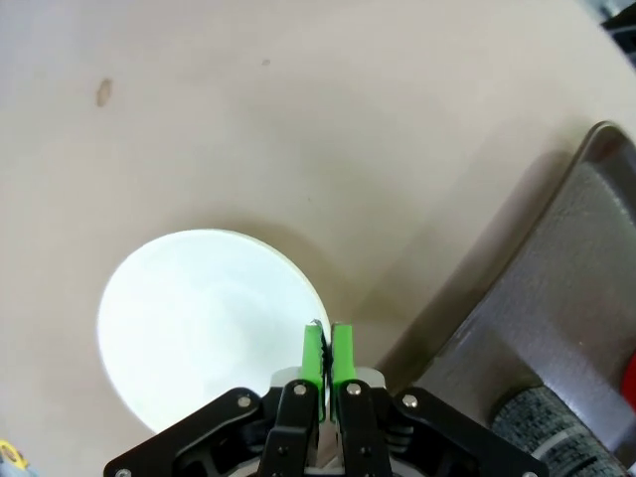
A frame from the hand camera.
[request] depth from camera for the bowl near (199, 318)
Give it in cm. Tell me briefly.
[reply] Measured from the camera, the bowl near (199, 318) is 17.4cm away.
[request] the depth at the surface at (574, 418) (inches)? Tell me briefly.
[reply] The surface at (574, 418) lies at roughly 5.9in from the camera.
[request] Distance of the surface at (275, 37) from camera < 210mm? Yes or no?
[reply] Yes
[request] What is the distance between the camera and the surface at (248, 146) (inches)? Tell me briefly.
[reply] Along the camera's viewing axis, the surface at (248, 146) is 7.0in out.
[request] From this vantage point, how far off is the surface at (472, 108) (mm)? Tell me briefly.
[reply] The surface at (472, 108) sits 172mm from the camera.
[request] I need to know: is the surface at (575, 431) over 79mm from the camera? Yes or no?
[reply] Yes
